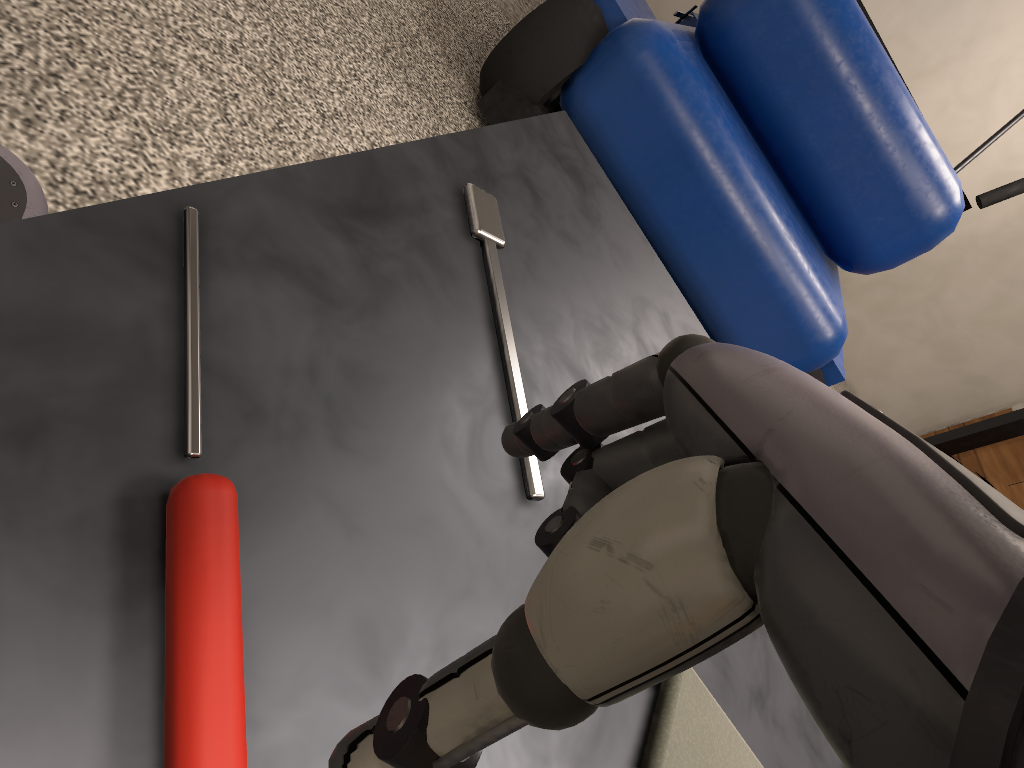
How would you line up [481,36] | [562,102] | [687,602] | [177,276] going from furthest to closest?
1. [481,36]
2. [562,102]
3. [177,276]
4. [687,602]

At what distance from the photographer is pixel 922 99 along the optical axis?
15.896 feet

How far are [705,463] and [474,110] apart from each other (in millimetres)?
2667

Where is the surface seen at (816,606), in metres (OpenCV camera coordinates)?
(0.032, 0.023, 0.062)

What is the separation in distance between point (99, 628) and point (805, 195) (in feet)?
9.367

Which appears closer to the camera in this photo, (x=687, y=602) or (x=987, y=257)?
(x=687, y=602)

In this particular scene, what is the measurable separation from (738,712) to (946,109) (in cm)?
602.4

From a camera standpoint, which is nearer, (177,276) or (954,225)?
(177,276)

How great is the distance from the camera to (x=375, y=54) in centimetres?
209.5

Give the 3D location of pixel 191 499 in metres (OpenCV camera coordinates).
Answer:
(-0.120, 0.043, 0.221)

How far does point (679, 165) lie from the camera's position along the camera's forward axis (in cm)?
220.5

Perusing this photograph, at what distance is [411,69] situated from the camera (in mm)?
2235

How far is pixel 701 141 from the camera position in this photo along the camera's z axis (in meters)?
2.157

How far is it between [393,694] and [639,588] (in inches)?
2.27

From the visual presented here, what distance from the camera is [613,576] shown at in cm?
7.9

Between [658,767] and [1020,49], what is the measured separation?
6.232 meters

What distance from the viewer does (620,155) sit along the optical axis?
2273mm

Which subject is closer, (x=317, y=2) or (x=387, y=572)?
(x=387, y=572)

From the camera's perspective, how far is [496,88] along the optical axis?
2.314 metres

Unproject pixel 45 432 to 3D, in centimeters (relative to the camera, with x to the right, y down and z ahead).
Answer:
(-17.0, 1.8, 21.5)

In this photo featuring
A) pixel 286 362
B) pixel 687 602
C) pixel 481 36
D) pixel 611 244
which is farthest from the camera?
pixel 481 36

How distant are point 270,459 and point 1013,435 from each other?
6.496 meters

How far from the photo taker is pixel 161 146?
4.283 ft
